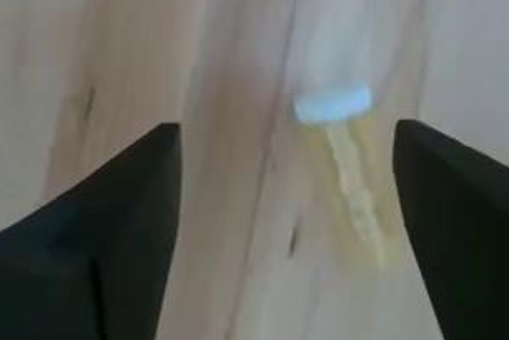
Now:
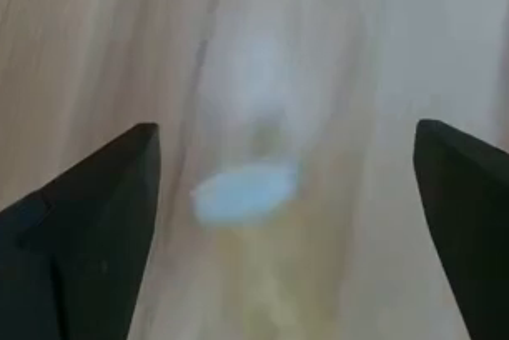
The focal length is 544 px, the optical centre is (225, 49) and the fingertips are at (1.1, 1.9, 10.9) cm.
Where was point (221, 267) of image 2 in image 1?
[313, 160]
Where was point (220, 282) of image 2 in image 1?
[312, 172]
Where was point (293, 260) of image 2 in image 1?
[370, 158]
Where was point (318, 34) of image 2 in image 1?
out of view
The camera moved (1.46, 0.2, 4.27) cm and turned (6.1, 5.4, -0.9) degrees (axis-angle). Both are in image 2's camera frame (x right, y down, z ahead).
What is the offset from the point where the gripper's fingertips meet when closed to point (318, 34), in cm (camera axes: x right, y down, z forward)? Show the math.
In image 1: out of view, so can't triangulate
Estimated depth ~ 17.6 cm
Right of the camera = (x - centre x) * depth / focal length = (318 - 225) * 17.6 / 544 = 3.0 cm
Down from the camera = (y - centre y) * depth / focal length = (34 - 49) * 17.6 / 544 = -0.5 cm
Offset = (right, down, depth) - fingertips = (3.0, -0.5, 17.6) - (1.1, 1.9, 10.9) = (1.9, -2.4, 6.7) cm
If I closed now, would that point be between the fingertips? no
